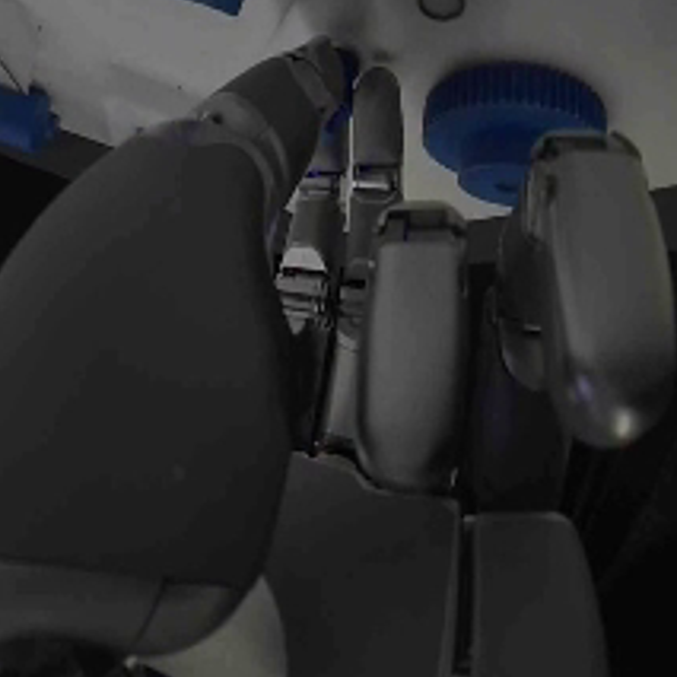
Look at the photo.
[request] Is the distance from the camera to pixel 522,33 smaller than the distance from the camera to the blue gear located at 500,125?
(A) Yes
(B) No
[reply] A
[request] Depth to pixel 408,135, please.
(A) 10.6 centimeters
(B) 16.2 centimeters
[reply] B
[request] In this picture, how far from the camera is pixel 468,14?
(A) 9.2 centimeters
(B) 1.6 centimeters
(C) 2.8 centimeters
(D) 5.1 centimeters
[reply] A
[request] Camera distance of pixel 138,71?
(A) 27.5 centimeters
(B) 8.4 centimeters
(C) 4.7 centimeters
(D) 15.2 centimeters
[reply] D
[request] depth from camera for pixel 487,176
(A) 6.6 centimeters
(B) 12.9 centimeters
[reply] B
[request] In terms of distance from the camera, does pixel 93,90 exceed pixel 138,74?
(A) No
(B) Yes
[reply] B
[request] What is the direct line distance between pixel 138,71 and the blue gear located at 500,125?
(A) 31.6 centimeters
(B) 14.5 centimeters
[reply] B
[request] Between pixel 408,135 and pixel 138,74, what's the distance?
(A) 11.8 centimeters
(B) 22.3 centimeters
[reply] A
